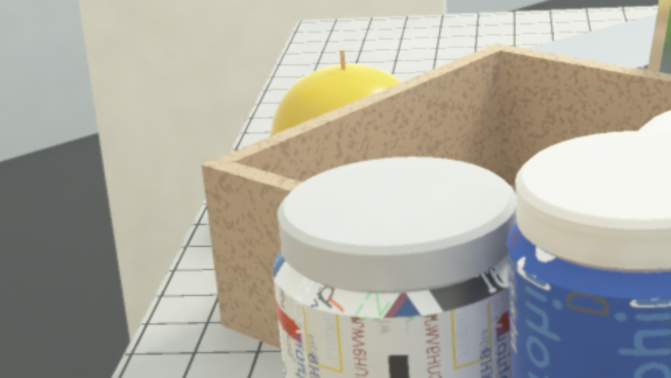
Depth reading at the jar at [398, 347]?
Estimated at 39.7 centimeters.

Depth reading at the spot at [263, 239]?
Estimated at 57.2 centimeters.

Depth reading at the spot at [626, 14]?
Estimated at 101.9 centimeters.

Depth reading at the spot at [248, 131]?
Estimated at 84.4 centimeters.

